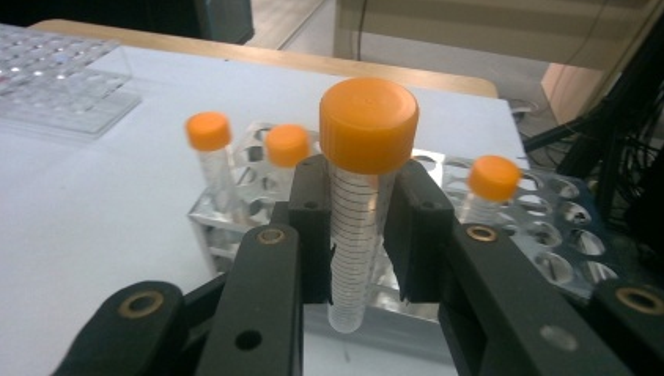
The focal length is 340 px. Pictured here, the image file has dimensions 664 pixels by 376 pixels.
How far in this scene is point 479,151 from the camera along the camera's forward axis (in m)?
0.374

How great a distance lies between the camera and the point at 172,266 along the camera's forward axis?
0.836 feet

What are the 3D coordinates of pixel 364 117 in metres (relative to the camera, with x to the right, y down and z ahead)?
(0.006, -0.013, 0.061)

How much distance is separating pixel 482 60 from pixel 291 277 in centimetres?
251.2

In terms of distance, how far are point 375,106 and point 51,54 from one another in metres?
0.407

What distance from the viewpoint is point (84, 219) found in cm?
28.1

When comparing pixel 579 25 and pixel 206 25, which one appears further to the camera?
pixel 206 25

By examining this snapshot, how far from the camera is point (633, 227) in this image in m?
1.011

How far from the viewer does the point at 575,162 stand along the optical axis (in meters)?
1.370

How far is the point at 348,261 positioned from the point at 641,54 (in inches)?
55.42

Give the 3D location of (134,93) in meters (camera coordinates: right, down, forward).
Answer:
(-0.243, -0.116, 0.418)

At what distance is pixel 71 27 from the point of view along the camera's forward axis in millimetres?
603

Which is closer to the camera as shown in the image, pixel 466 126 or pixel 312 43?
pixel 466 126

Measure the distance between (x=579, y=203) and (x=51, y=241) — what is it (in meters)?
0.382

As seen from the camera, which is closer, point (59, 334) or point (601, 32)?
point (59, 334)

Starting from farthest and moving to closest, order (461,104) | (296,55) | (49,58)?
(296,55)
(461,104)
(49,58)

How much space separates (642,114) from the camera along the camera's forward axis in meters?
1.132

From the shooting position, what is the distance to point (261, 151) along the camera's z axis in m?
0.240

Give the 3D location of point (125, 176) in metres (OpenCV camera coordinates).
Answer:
(-0.194, -0.010, 0.319)

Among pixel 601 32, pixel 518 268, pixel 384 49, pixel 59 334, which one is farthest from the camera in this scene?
pixel 384 49

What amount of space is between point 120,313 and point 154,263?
22.6 centimetres

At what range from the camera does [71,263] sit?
25.1 centimetres

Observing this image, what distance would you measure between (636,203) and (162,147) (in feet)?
4.198
